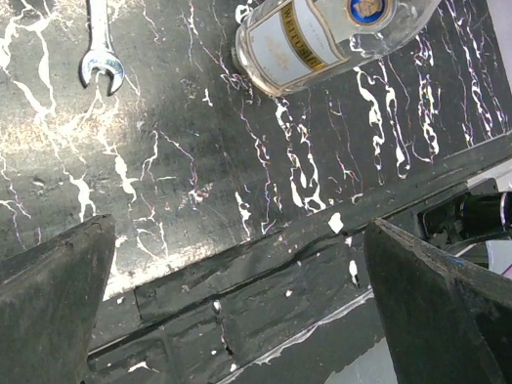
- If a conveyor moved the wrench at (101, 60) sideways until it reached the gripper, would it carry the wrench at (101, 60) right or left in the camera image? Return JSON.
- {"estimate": "right"}
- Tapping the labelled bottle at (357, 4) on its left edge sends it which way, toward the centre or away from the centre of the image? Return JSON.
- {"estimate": "away from the centre"}
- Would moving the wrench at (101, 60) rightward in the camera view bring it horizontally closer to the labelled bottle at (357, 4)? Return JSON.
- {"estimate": "yes"}
